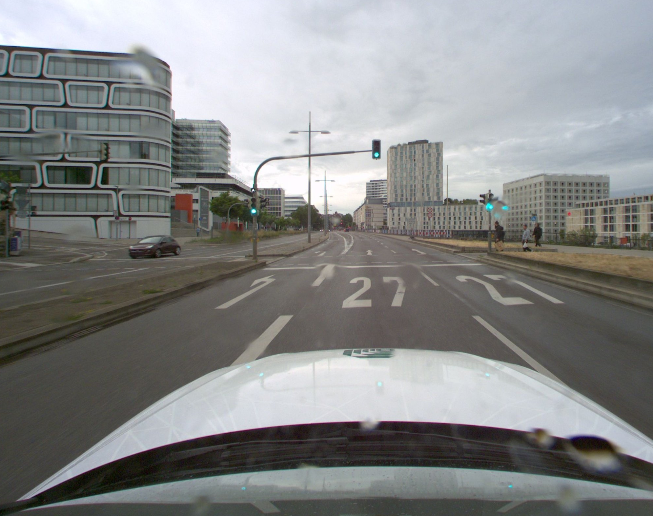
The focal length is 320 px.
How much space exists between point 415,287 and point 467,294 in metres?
1.44

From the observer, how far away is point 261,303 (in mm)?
7139

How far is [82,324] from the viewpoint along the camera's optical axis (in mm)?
5764

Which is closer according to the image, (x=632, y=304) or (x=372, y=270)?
(x=632, y=304)

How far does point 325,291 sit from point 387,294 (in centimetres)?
152

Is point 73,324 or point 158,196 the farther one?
point 158,196

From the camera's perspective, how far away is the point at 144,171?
45303mm

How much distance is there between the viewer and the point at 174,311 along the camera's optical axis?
683cm

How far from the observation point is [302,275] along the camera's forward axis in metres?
11.3

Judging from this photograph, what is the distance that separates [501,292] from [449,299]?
4.81ft

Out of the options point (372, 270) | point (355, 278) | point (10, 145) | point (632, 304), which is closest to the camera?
point (632, 304)

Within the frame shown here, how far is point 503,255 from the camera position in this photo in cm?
1242

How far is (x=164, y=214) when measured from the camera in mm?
47220

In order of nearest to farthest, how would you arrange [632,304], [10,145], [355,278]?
1. [632,304]
2. [355,278]
3. [10,145]

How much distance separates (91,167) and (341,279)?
1910 inches

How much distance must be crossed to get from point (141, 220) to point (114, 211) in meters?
7.02

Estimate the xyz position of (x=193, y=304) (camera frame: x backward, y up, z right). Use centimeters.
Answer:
(-748, -96, -282)

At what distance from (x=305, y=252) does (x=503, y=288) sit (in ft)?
53.6

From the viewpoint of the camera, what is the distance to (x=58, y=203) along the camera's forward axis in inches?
1801

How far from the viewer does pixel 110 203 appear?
4560 cm

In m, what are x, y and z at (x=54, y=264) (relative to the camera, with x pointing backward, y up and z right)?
(-19.71, -0.24, -14.78)

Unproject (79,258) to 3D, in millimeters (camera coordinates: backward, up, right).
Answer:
(-21988, 115, -15105)

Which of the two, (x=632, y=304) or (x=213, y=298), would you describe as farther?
(x=213, y=298)
